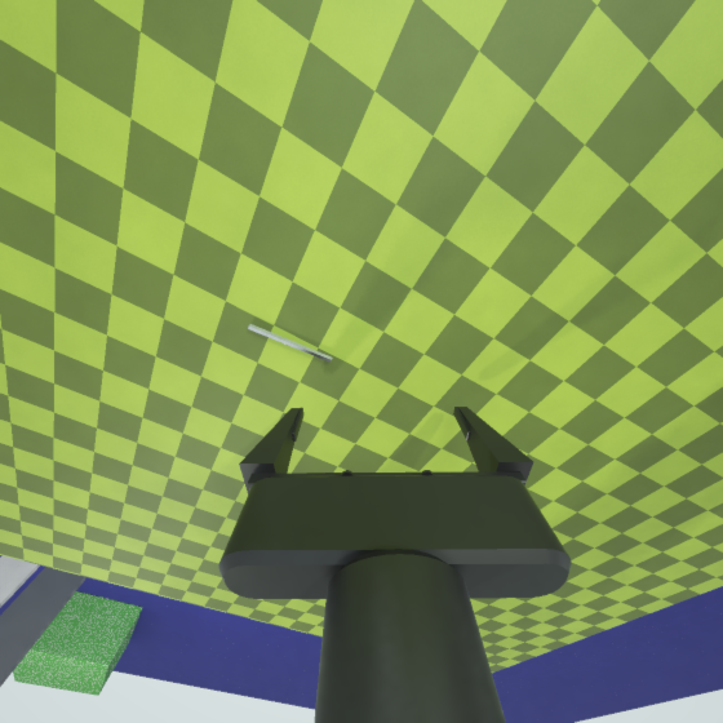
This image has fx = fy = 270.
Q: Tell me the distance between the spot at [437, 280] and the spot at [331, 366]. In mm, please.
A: 81 mm
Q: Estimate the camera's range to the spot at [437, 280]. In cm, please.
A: 14.6 cm
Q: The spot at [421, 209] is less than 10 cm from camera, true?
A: no
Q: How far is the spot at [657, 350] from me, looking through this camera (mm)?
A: 161 mm
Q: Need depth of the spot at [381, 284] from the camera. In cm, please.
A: 14.7 cm
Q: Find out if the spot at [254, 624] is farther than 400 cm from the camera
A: no
